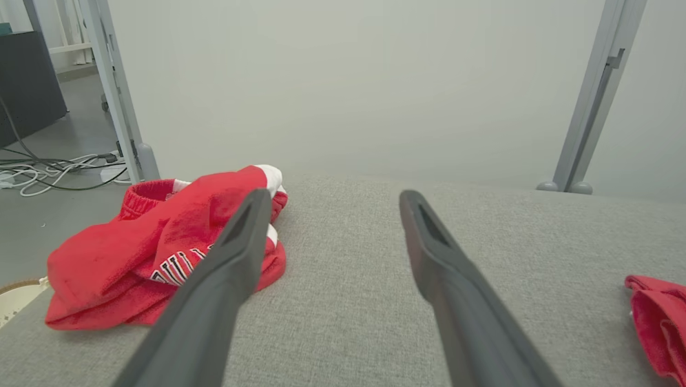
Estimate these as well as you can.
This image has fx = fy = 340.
**Tell me how far it is between the surface at (660,246) and the surface at (456,380). In mm, please. Return JSON.**
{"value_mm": 356}

**What's the depth of the surface at (73,177) in this frame? In mm, please. Return JSON.**
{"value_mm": 1224}

**From the camera's point of view, which is nearer: the surface at (311,38) or the surface at (161,152)? Return JSON.**
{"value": "surface at (311,38)"}

**Check whether the distance from the camera to the surface at (580,234) exceeds 150 mm. Return JSON.**
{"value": true}

**Which would the camera see as farther away: the surface at (533,46) or the surface at (456,380)? Return JSON.**
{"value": "surface at (533,46)"}

**Determine the distance from the surface at (161,152) to the surface at (73,177). In mm, please. Return JSON.**
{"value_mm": 634}

**How far are the surface at (580,234) and the surface at (311,38) from each other? In mm, please. Return JSON.**
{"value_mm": 559}

